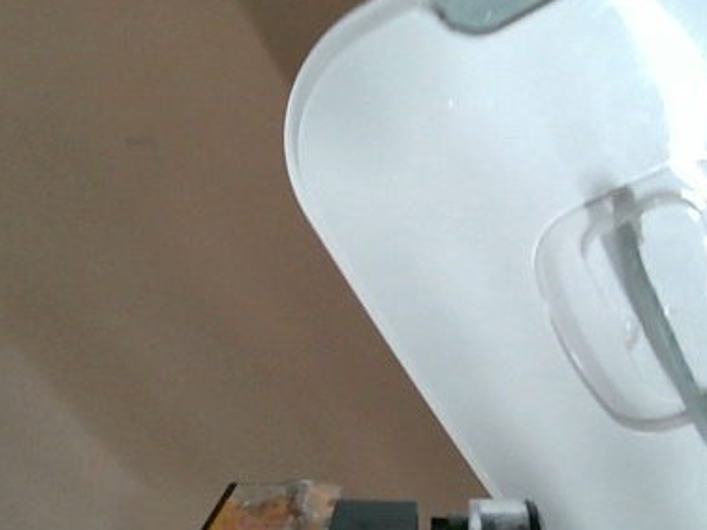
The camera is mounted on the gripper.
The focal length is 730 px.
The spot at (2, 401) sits 59.5 cm from the camera.
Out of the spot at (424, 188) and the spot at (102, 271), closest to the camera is the spot at (424, 188).
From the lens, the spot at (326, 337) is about 51.7 cm away.
